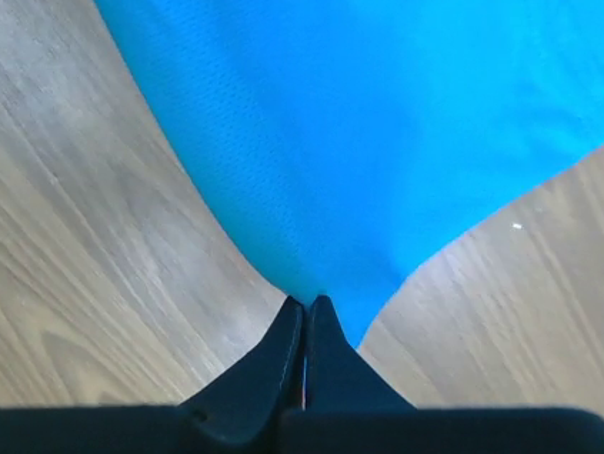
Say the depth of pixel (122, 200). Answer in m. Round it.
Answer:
The camera is 0.22 m from pixel (122, 200).
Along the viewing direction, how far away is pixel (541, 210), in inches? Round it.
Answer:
Estimated at 9 in.
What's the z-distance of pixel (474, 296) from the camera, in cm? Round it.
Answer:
It's about 24 cm away.
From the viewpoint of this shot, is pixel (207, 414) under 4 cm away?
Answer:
No.
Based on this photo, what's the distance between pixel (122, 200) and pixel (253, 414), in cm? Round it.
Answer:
Close to 16 cm.
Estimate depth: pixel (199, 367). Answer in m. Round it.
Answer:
Maybe 0.24 m.
